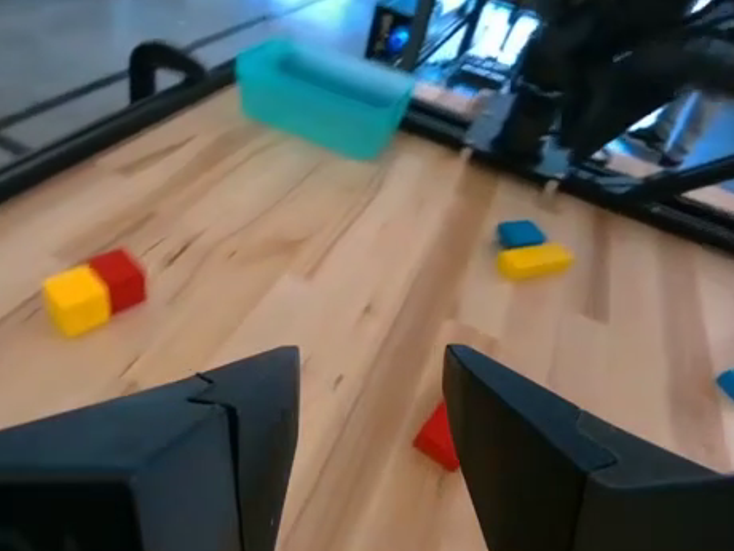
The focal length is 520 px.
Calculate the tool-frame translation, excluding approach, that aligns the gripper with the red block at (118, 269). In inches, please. Left: 6.0in, then down: 2.3in.
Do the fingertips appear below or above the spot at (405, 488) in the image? Above.
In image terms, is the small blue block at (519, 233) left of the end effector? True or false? False.
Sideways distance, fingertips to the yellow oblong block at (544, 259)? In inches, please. Right: 7.7in.
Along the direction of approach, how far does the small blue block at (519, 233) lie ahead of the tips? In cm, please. 38.5cm.
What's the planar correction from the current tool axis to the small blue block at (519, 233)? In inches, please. Right: 6.9in, then down: 2.8in.
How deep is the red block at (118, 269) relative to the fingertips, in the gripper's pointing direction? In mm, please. 237mm.
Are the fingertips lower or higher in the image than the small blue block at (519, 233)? Lower.
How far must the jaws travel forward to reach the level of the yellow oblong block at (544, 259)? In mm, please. 365mm.
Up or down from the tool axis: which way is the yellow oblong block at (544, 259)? Down.
